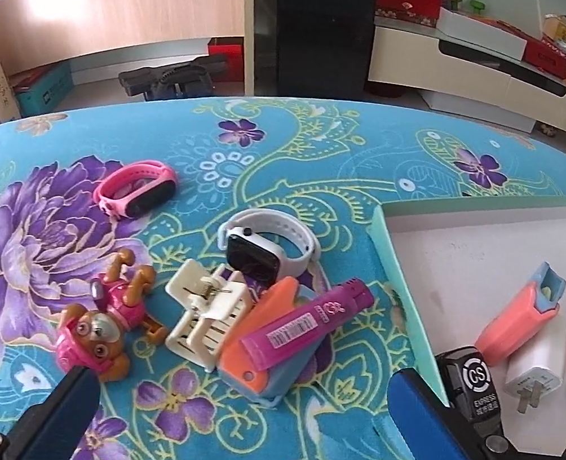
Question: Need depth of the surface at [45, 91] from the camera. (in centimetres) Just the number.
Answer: 116.3

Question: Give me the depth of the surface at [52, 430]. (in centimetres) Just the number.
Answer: 6.3

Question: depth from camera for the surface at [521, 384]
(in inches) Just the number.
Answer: 6.1

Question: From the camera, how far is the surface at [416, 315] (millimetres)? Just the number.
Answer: 173

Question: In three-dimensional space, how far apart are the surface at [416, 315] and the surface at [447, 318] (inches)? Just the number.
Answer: 1.9

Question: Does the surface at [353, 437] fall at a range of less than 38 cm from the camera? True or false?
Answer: true

